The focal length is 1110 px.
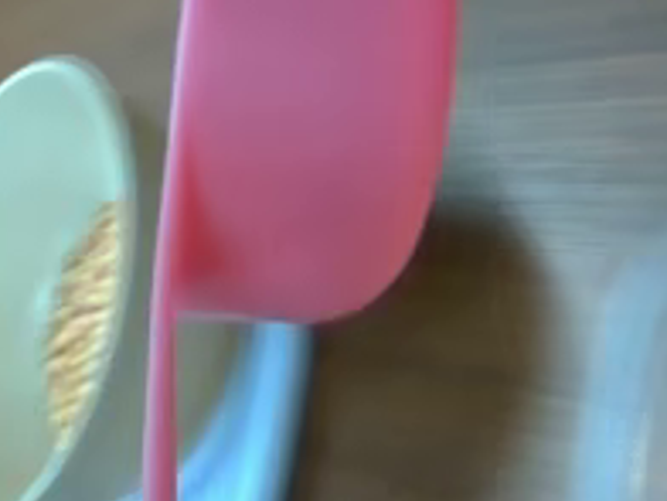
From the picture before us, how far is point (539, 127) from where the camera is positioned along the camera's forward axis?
35.1cm

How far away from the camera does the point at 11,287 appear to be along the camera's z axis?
451 millimetres

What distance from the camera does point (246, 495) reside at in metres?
0.378

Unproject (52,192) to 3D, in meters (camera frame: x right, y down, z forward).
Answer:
(-0.116, -0.024, 0.444)

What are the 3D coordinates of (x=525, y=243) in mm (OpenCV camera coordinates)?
(56, -2, 346)

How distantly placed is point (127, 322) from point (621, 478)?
5.77 inches

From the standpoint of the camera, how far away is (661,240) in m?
0.313

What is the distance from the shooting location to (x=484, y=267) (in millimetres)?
354

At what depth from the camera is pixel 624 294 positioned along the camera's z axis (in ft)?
1.039

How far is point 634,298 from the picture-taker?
31.5 centimetres

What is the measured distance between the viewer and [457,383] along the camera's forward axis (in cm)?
35.2

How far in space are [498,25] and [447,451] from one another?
13.8 cm

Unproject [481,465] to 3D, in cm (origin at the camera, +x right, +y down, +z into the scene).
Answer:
(4.2, 6.3, 33.9)

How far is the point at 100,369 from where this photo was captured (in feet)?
1.028
